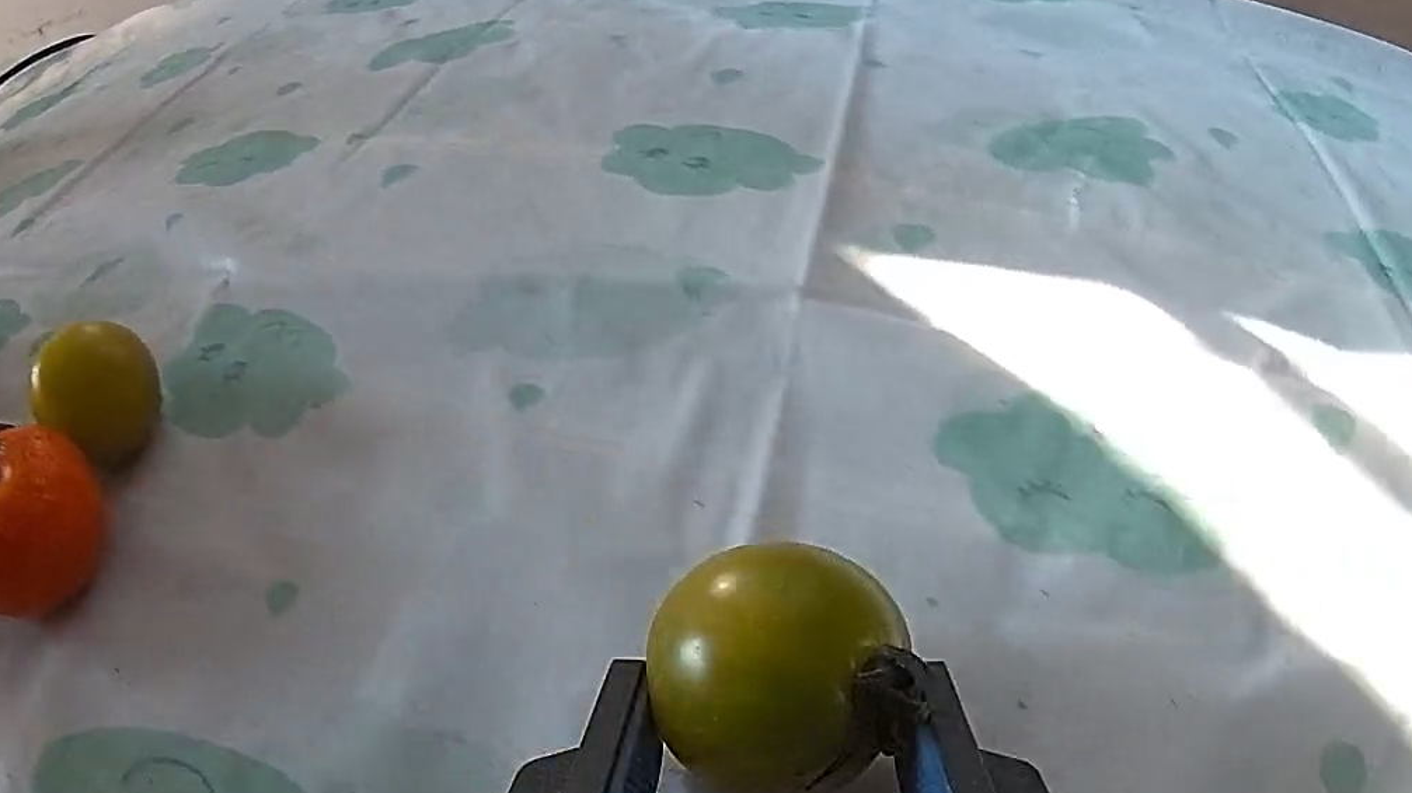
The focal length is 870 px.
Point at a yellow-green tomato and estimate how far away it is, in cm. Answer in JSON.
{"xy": [762, 636], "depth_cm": 10.2}
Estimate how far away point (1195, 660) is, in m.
0.137
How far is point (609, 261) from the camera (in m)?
0.213
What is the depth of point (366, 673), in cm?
13.8
